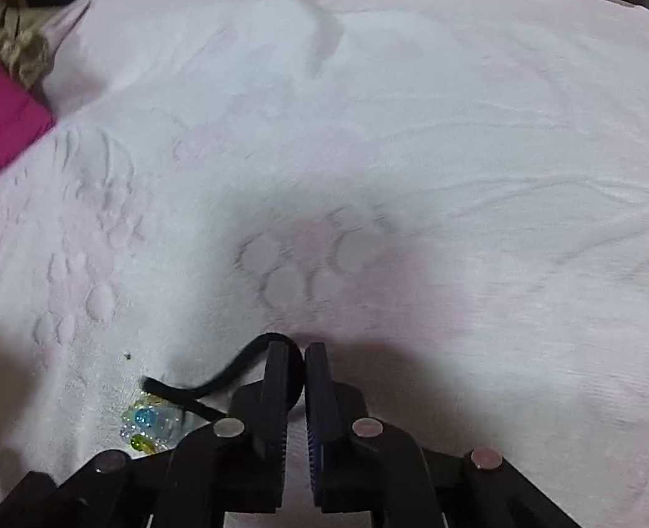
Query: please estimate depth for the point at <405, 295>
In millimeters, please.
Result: 142 millimeters.
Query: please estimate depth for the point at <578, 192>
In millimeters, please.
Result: 149 millimeters.
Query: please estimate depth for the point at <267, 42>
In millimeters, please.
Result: 294 millimeters.
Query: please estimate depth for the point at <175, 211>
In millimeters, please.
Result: 198 millimeters.
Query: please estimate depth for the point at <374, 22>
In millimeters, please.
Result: 283 millimeters.
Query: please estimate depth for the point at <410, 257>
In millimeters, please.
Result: 149 millimeters.
